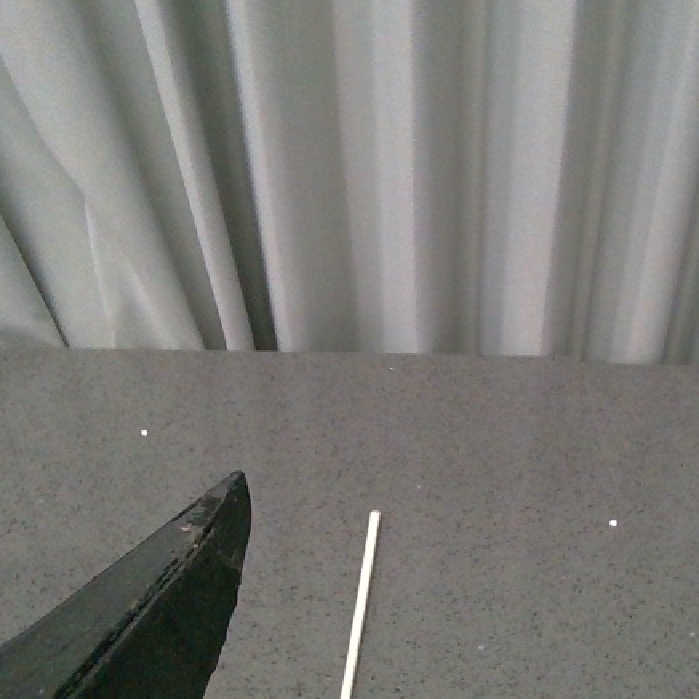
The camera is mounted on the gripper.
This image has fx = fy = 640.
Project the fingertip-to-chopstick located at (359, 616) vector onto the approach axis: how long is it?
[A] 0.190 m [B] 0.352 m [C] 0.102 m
[A]
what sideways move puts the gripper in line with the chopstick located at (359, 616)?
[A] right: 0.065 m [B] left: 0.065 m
[B]
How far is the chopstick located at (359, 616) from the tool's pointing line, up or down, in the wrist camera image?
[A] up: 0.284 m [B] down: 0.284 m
[B]
